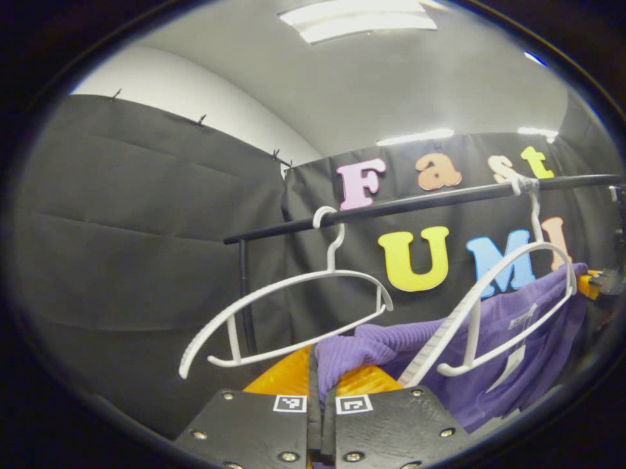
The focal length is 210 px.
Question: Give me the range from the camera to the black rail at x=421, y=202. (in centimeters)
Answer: ~21.9 centimeters.

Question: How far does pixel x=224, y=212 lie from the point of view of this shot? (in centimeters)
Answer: ~94.6 centimeters.

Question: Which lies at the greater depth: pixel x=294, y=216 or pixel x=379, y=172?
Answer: Pixel x=294, y=216.

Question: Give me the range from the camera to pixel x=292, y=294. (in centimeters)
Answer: ~104.2 centimeters.

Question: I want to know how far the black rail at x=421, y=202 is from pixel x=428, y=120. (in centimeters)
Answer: ~244.4 centimeters.

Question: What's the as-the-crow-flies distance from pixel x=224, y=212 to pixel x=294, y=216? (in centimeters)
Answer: ~42.0 centimeters.

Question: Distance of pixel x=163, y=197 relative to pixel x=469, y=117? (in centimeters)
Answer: ~284.0 centimeters.

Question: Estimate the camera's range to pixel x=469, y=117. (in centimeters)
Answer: ~146.8 centimeters.

